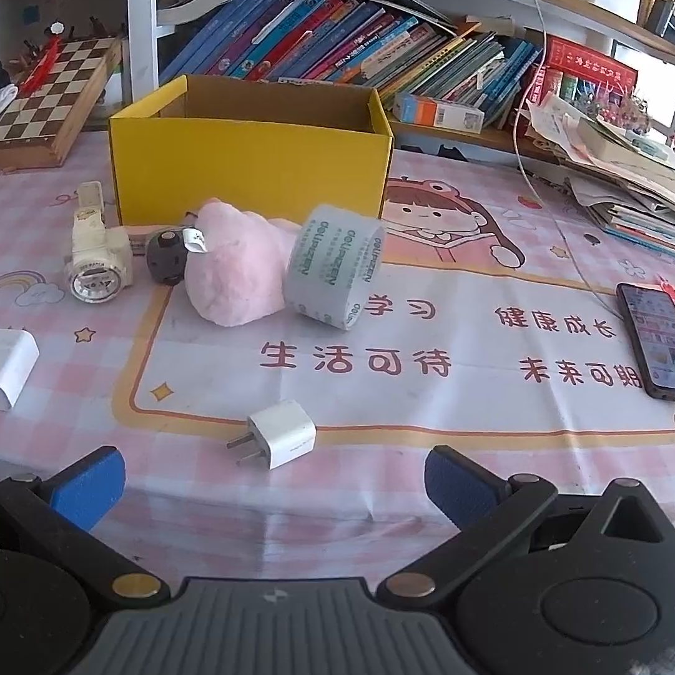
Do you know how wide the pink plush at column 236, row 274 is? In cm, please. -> 6.4 cm
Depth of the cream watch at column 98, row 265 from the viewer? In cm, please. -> 31.1 cm
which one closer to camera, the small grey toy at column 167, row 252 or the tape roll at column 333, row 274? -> the tape roll
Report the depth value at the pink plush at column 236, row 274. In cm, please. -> 28.9 cm
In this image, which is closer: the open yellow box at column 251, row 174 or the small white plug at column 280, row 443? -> the small white plug
